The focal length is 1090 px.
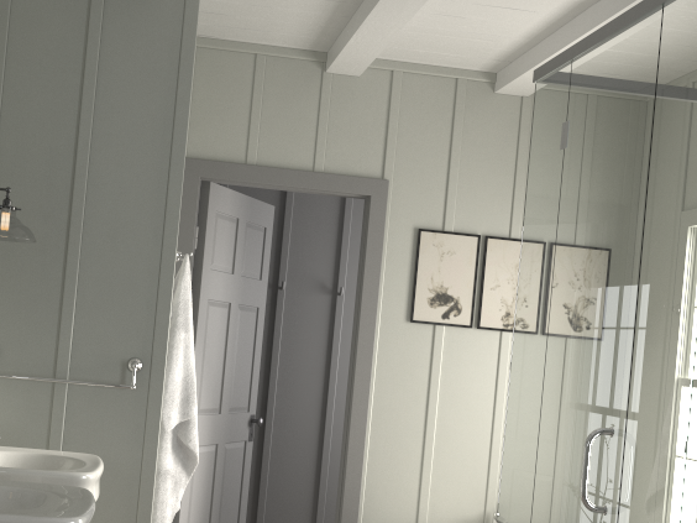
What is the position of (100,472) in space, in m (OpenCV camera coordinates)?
(-0.80, 0.68, 3.44)

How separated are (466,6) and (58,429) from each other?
92.4 inches

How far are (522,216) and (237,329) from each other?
5.09ft

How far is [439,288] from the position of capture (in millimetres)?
5418

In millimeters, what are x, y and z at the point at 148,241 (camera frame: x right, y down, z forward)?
(-766, -77, 4159)

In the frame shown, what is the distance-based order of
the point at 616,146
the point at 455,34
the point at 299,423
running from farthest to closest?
the point at 299,423
the point at 455,34
the point at 616,146

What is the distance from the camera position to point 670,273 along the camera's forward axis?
271 cm

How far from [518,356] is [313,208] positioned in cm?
317

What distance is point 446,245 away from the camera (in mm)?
5439

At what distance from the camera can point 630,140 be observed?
119 inches

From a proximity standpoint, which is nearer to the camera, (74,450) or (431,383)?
(74,450)

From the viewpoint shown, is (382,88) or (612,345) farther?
(382,88)

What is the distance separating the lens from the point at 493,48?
513 centimetres

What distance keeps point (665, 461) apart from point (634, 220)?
66 cm

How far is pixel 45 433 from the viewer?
159 inches

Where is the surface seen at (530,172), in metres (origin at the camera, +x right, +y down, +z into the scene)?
(0.61, -0.29, 3.75)

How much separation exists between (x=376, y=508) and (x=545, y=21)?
238 cm

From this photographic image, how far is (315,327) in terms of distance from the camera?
663cm

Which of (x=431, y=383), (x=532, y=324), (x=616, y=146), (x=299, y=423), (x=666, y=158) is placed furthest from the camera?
(x=299, y=423)

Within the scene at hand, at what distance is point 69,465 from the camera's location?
12.1ft

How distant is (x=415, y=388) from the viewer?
17.7 feet

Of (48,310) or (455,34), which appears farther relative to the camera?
(455,34)

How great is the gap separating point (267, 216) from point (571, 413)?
3052 mm
